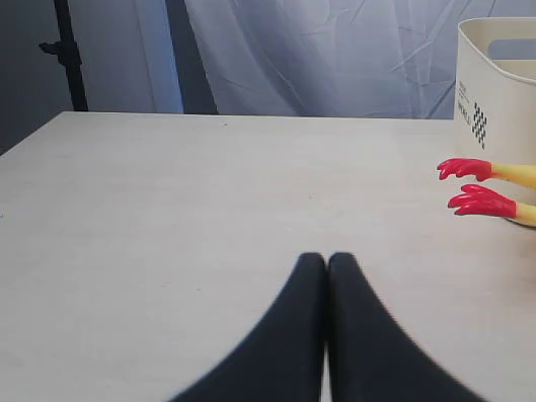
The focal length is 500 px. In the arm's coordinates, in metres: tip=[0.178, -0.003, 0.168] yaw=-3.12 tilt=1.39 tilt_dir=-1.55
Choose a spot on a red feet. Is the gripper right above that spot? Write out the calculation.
Red feet: pixel (477, 188)
Spot straight below the gripper: below the image
Offset right in the image ~ 0.112 m
Offset up in the image ~ 0.212 m
Image right, in the arm's axes = (cos(yaw), sin(yaw)) = (cos(-3.12), sin(-3.12)) = (-1.000, -0.022)
Image up, in the arm's axes = (-sin(yaw), cos(yaw)) = (0.022, -1.000)
Move = offset right * image right + offset up * image up = 0.112 * (-1.000, -0.022) + 0.212 * (0.022, -1.000) = (-0.107, -0.214) m
Goal = tip + move = (0.178, -0.003) + (-0.107, -0.214) = (0.071, -0.217) m
Distance to move = sqrt((-0.107)**2 + (-0.214)**2) = 0.239 m
Lined up (within 0.02 m)? 0.239 >= 0.02, so no
